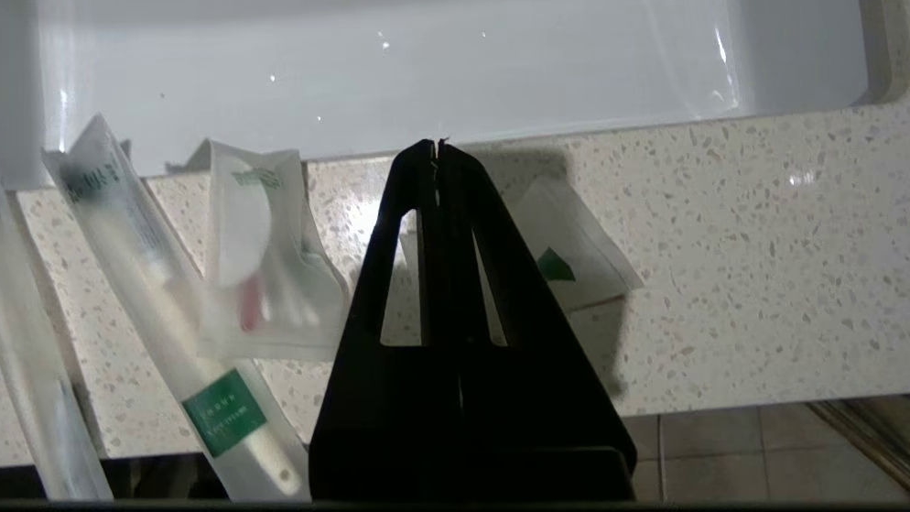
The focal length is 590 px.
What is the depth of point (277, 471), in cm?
26.2
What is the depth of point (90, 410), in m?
0.277
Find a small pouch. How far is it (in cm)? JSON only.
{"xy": [256, 255], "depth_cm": 26.1}
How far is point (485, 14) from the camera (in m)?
0.424
